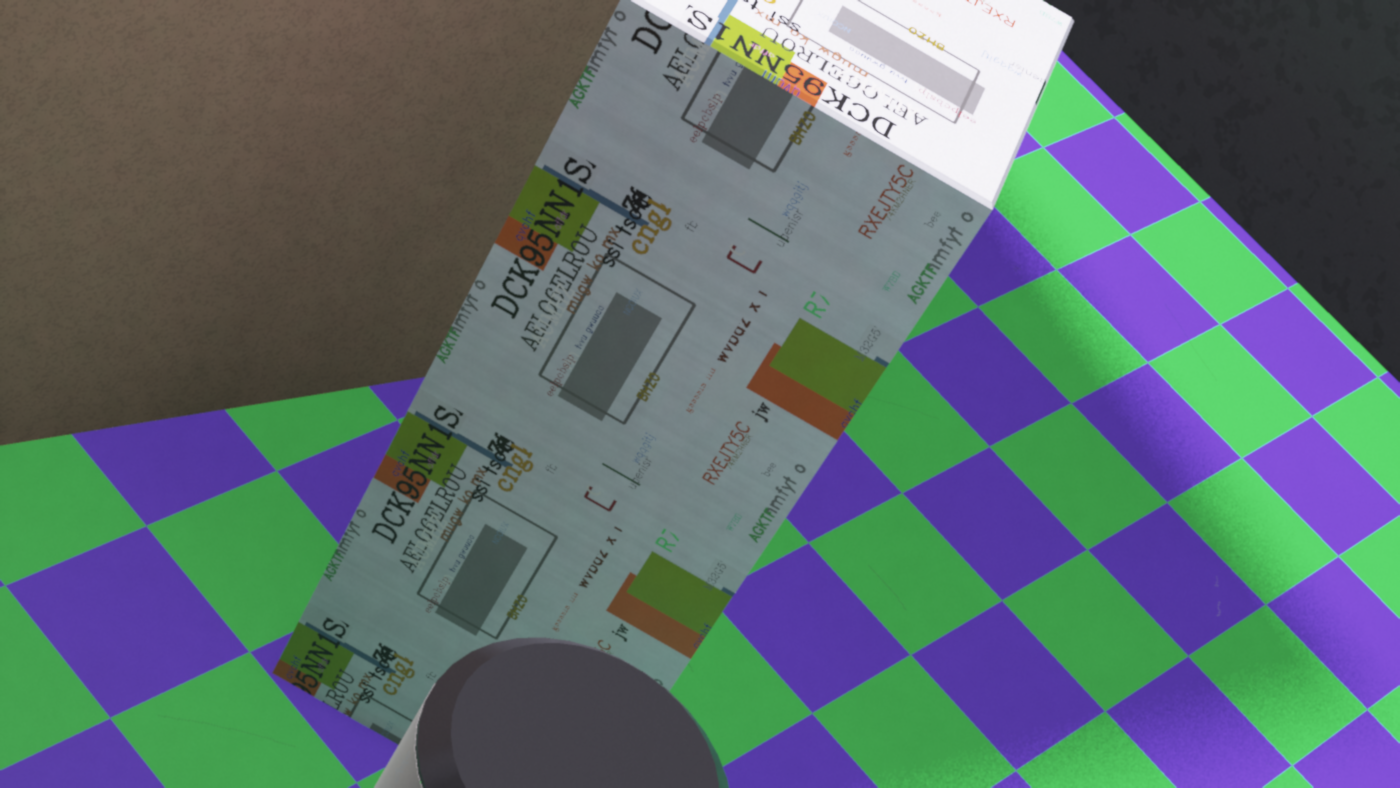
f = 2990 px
Nearer to camera: the spot at pixel 233,240, or the spot at pixel 643,161?
=> The spot at pixel 643,161.
Range to the spot at pixel 437,185 (cm)?
=> 64.3 centimetres.
what is distance of the spot at pixel 108,345 to the camera
Give it in cm.
=> 62.8 centimetres.
Guess how far the spot at pixel 783,552 is from the lens. Give it in cm.
=> 71.2 centimetres.
Quick check: how far is the spot at pixel 233,240 from the spot at pixel 87,354 (cm)?
=> 4.0 centimetres.
What's the distance from my viewpoint to the spot at pixel 87,354 (cm)?
=> 62.6 centimetres.
Range to the spot at pixel 387,329 (cm)?
=> 67.8 centimetres.
